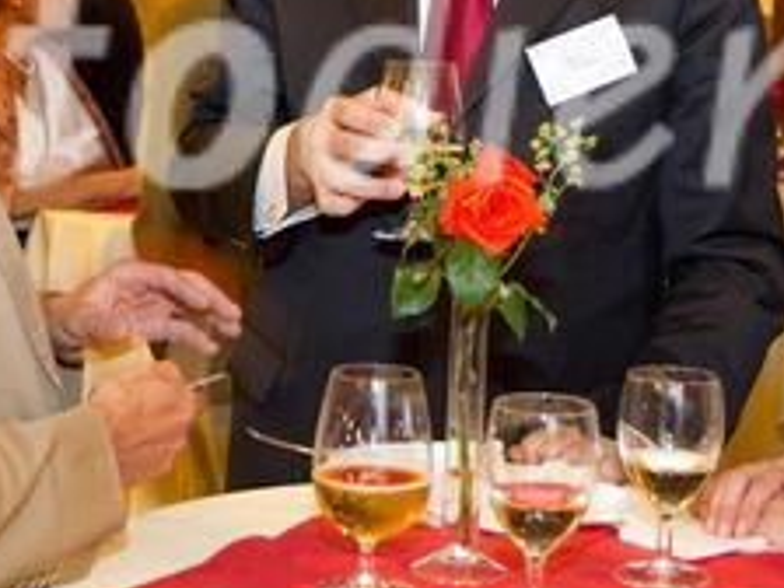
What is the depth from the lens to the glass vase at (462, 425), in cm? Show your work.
Opposite edges: (487, 311), (447, 584)
Physical size across the line of sight: about 27.4 cm
Size in the image = sqrt((487 - 447)^2 + (584 - 311)^2) = 276 px
Focal length: about 1790 px
Depth = focal length * physical size / size in the image = 1790 * 27.4 / 276 = 177.7 cm
